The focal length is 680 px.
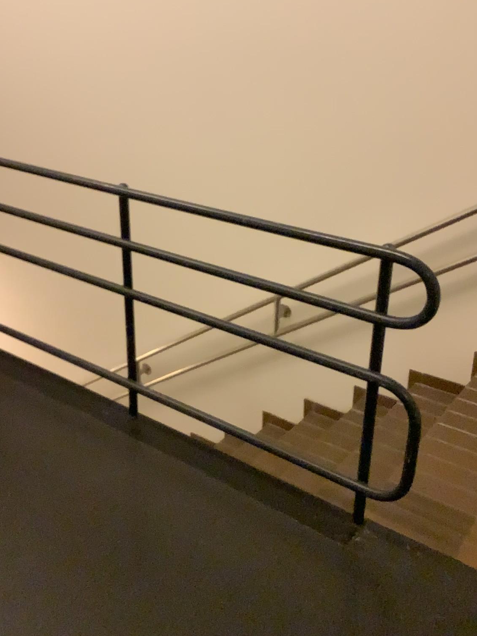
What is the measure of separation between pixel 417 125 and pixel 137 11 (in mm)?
1598

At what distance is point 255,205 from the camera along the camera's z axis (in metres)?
3.41

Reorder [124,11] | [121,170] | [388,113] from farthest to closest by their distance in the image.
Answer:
[121,170]
[124,11]
[388,113]

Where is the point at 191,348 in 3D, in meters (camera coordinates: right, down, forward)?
(-0.29, 0.19, 4.17)

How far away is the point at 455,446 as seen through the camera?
247 centimetres

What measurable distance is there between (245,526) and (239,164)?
191cm

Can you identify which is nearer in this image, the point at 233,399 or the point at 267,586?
the point at 267,586

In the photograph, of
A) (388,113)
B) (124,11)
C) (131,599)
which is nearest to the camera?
(131,599)

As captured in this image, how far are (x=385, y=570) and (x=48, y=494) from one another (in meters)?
1.05

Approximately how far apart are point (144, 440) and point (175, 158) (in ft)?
5.74

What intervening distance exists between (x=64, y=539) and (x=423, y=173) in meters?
1.96

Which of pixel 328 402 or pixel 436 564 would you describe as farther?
pixel 328 402

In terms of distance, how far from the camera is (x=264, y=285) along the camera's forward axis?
6.58ft

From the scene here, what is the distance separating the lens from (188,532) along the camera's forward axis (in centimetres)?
204

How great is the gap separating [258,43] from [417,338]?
153 centimetres

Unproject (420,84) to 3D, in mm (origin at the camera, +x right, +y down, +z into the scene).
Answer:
(725, -929, 2685)

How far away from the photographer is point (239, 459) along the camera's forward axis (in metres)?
2.50

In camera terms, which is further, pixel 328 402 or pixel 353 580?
pixel 328 402

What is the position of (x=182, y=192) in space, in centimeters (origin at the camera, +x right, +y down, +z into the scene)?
(-31, -68, 366)

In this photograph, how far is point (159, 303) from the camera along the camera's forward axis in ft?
7.30

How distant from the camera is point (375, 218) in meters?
3.03

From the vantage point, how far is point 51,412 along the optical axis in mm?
2580

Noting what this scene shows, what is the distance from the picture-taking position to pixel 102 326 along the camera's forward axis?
15.0 feet
